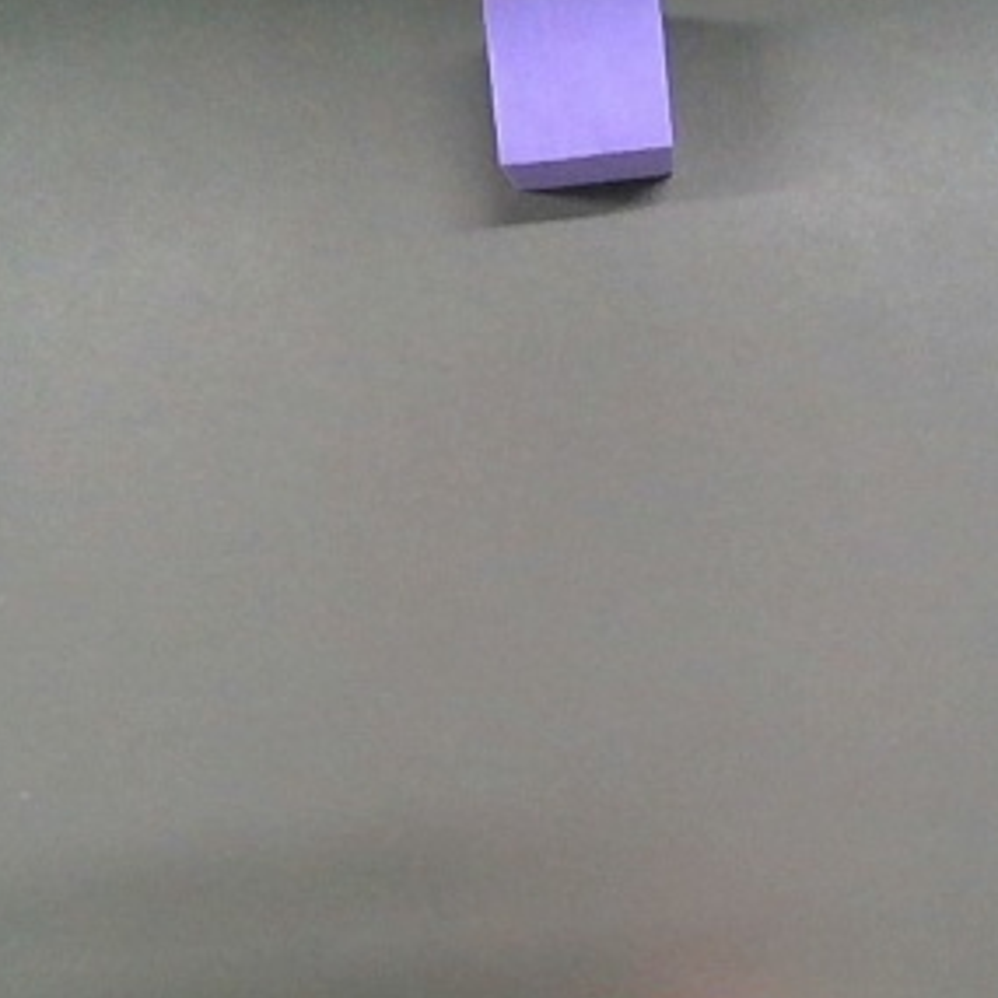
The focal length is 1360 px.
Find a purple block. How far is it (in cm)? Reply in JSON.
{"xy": [576, 43], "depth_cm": 46.3}
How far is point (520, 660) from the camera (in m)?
0.565
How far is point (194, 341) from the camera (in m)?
0.550
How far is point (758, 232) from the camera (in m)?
0.530
